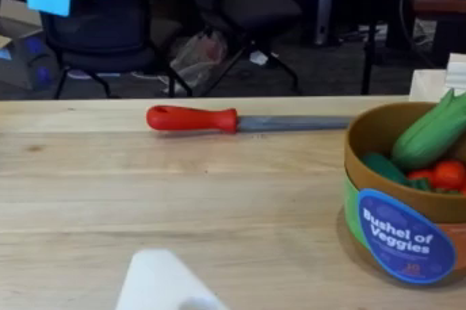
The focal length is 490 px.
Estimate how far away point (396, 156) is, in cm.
42.2
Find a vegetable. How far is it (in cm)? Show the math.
Pixel: (435, 130)
Opposite edges: (423, 115), (451, 145)
Span in pixels = sqrt((451 - 423)**2 + (145 - 115)**2) = 41 px
True span ~ 3.3 cm
Distance = focal length * true span / span in pixels = 490 * 3.3 / 41 = 39.4 cm
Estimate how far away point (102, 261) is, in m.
0.42
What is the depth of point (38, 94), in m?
2.88
